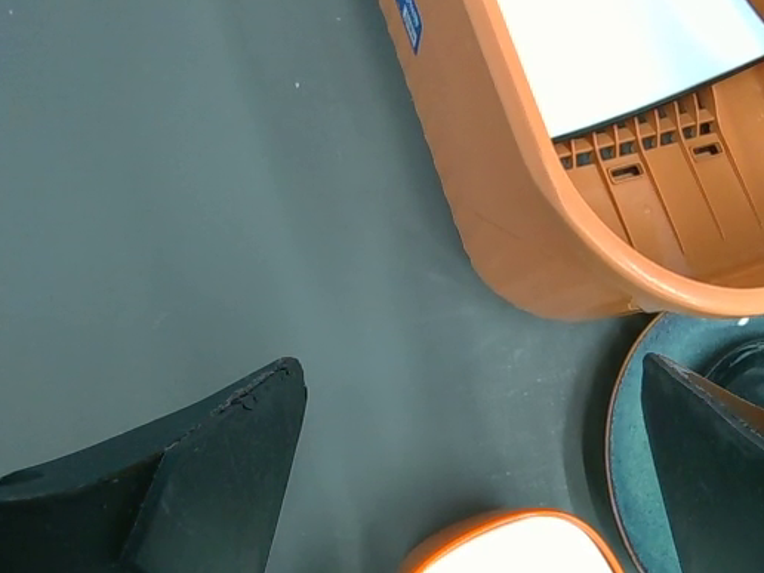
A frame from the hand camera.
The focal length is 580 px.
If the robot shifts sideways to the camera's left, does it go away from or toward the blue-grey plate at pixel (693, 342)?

away from

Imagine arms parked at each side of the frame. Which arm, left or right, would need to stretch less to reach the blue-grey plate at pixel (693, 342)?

right

